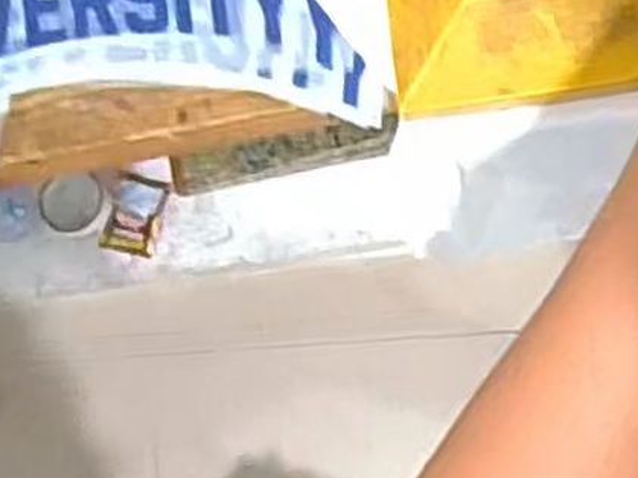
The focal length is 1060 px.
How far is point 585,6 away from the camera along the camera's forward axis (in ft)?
1.50

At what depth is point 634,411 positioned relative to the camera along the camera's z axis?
0.29 m

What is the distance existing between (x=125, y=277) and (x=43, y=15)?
29.76 inches

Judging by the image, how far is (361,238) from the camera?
1388 mm

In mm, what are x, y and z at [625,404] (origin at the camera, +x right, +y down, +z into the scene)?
(86, 46, 286)

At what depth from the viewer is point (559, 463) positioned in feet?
0.96

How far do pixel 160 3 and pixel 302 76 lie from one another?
4.04 inches

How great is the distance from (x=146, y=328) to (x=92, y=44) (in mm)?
783

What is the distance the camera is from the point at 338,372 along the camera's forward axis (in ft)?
4.66

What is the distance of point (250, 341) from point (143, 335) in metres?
0.14

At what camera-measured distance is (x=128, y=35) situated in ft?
2.30

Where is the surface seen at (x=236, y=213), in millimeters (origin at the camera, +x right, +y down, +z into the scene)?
(-101, -30, 1412)

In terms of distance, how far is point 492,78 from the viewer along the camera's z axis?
0.48m

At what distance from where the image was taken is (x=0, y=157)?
720 millimetres

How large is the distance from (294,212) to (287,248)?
0.06 m

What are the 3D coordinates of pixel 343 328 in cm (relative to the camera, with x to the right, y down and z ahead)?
(3.7, 12.0, 141.4)

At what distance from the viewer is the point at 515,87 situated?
1.571 feet
